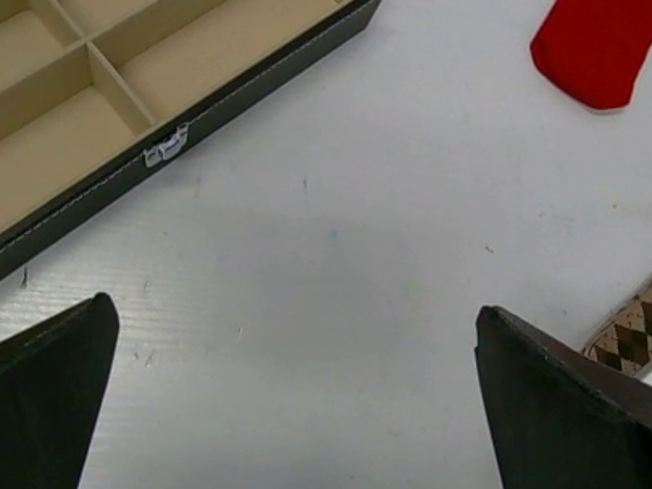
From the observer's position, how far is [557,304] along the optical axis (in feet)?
1.357

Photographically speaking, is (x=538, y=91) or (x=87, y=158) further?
(x=538, y=91)

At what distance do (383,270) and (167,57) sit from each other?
0.184 metres

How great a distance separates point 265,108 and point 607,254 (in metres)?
0.251

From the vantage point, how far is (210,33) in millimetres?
389

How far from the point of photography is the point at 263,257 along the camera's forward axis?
1.217 ft

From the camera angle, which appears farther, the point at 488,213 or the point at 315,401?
the point at 488,213

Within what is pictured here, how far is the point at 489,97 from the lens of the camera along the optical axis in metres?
0.436

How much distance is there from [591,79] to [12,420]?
451mm

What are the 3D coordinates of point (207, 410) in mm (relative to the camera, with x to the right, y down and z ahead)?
(-65, 91, 344)

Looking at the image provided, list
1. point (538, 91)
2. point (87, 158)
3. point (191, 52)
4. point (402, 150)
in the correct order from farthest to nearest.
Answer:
1. point (538, 91)
2. point (402, 150)
3. point (191, 52)
4. point (87, 158)

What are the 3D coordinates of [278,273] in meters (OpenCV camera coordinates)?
(-0.028, 0.017, 0.371)

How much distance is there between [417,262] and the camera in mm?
395

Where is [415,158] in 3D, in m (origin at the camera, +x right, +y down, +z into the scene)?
(0.058, -0.056, 0.411)

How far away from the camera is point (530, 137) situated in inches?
17.23

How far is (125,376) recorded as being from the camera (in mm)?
338

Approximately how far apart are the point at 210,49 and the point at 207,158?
0.230 ft

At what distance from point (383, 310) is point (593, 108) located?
0.223 metres

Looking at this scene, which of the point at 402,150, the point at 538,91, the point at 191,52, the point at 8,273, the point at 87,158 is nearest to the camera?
the point at 8,273

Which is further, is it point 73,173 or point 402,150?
point 402,150

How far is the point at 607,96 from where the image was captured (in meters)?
0.453

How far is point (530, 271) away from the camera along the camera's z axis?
41.4 cm

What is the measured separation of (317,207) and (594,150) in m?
0.211
